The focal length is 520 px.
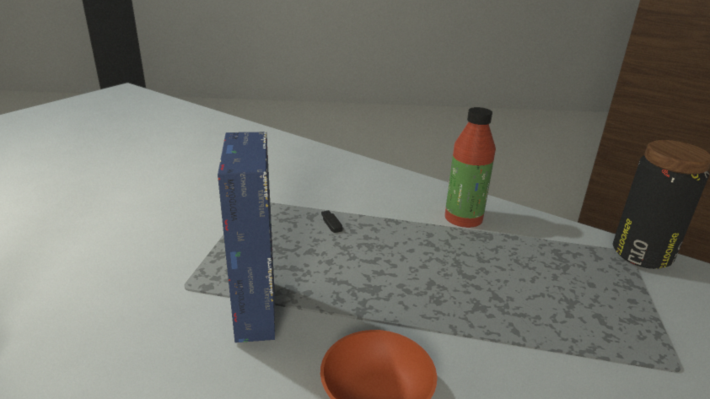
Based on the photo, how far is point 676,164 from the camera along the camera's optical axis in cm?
57.4

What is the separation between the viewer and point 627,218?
0.64 metres

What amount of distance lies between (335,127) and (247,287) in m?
2.22

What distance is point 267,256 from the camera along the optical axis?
18.27 inches

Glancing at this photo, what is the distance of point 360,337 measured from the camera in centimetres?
49.1

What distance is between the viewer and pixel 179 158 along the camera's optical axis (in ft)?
2.88

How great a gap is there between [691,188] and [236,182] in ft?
1.63

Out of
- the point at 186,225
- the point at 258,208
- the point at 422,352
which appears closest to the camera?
the point at 258,208

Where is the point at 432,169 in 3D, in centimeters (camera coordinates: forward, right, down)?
(226.5, 33.5, -13.2)

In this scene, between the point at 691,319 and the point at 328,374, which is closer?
the point at 328,374

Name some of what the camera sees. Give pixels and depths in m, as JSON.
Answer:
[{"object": "bottle", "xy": [470, 170], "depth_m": 0.674}, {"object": "plug", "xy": [331, 221], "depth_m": 0.696}, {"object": "bowl", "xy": [378, 372], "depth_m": 0.481}, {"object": "jar", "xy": [661, 202], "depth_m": 0.596}]

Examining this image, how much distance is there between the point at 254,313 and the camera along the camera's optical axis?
0.49 meters

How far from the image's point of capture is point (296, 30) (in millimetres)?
2805

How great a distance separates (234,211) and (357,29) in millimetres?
2540

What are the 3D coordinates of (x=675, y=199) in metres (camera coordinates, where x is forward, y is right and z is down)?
(0.588, 0.361, 0.000)

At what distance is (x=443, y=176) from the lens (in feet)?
7.23

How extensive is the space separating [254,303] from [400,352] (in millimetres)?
144

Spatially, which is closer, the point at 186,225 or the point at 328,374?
the point at 328,374
